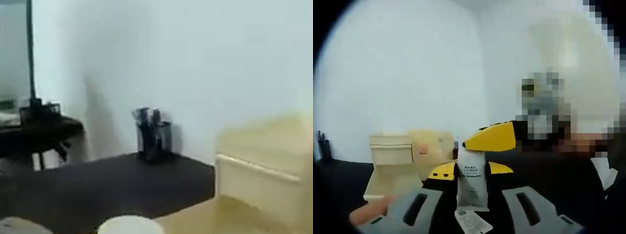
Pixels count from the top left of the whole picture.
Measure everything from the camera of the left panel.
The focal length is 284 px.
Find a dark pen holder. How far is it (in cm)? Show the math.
Location: (151, 134)
Edge pixels: (138, 136), (171, 131)
Apparent size = √((171 − 138)² + (136 − 131)²) = 33 px
True size ≈ 9.0 cm
Depth = focal length × true size ÷ apparent size = 284 × 9.0 ÷ 33 = 77.5 cm
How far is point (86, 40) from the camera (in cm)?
128.6
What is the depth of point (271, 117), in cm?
50.5
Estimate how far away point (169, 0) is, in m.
0.74
